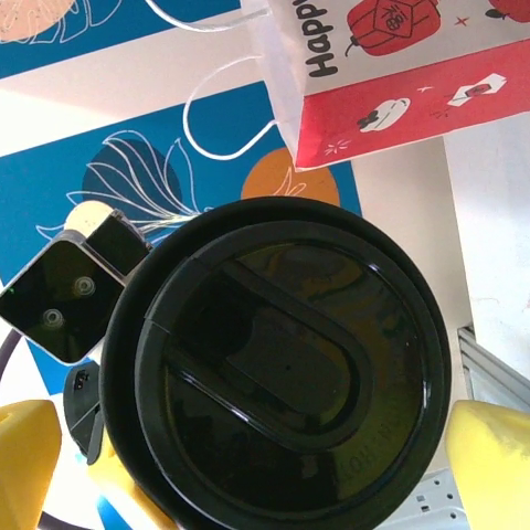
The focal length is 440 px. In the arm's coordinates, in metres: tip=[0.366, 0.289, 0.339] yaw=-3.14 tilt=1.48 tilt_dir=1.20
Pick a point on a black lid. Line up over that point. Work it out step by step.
Black lid: at (283, 363)
Going straight down, the gripper lands at: (253, 420)
Gap right in the picture ≈ -0.011 m, after correcting for the viewing angle (in raw pixels, the point is right of the landing spot)
Gap up in the picture ≈ 0.002 m
Picture right, in the arm's axes = (cos(yaw), sin(yaw)) = (cos(-3.14), sin(-3.14)) = (-1.000, -0.002)
Picture up, in the arm's axes = (-sin(yaw), cos(yaw)) = (0.002, -1.000)
Move = gap right · picture right + gap up · picture up = -0.011 · (-1.000, -0.002) + 0.002 · (0.002, -1.000) = (0.011, -0.002) m
Target = tip + move = (0.366, 0.289) + (0.011, -0.002) = (0.377, 0.287) m
Distance to move = √(0.011² + (-0.002)²) = 0.011 m
Already lined up (within 0.02 m)? 0.011 < 0.02, so yes
